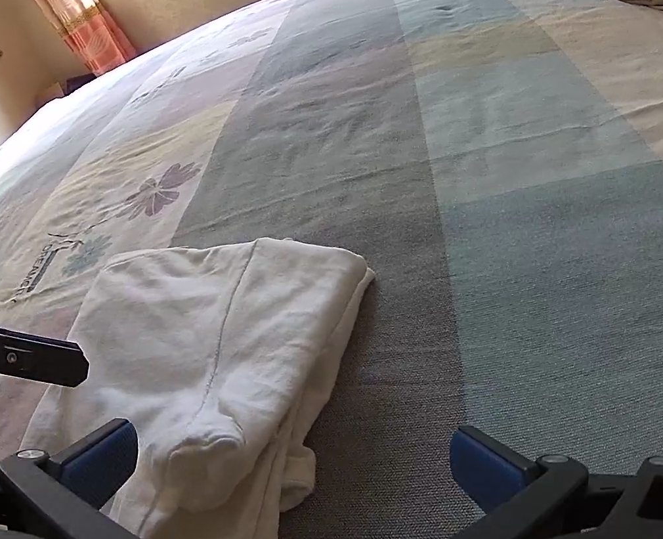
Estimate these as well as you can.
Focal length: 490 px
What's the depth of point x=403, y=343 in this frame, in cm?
Depth: 26.2 cm.

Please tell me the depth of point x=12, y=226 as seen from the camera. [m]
Roughly 0.680 m from the viewpoint.

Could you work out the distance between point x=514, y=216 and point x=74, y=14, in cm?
Looks like 270.2 cm.

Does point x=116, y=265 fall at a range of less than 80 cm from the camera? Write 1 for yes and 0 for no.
1

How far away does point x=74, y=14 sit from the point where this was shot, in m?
Estimated at 2.116 m.

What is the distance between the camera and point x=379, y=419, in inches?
I'd say 9.2 in.

